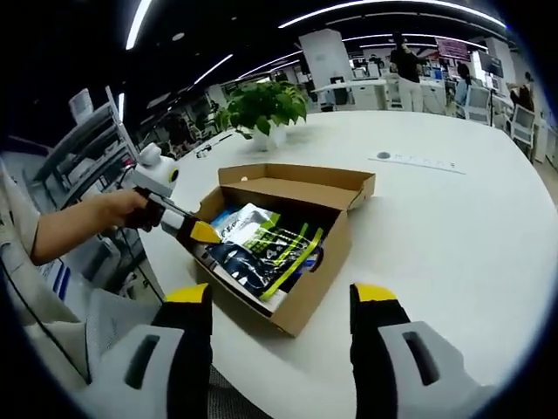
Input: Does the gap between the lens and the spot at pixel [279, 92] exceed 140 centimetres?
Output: Nope
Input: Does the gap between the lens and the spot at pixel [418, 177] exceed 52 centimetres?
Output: Nope
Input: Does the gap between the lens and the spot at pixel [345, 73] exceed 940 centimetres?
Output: Nope
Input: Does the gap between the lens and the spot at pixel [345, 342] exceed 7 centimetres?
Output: Yep
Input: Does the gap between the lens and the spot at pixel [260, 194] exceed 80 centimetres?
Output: Nope
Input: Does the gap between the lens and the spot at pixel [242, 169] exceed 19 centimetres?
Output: Yep
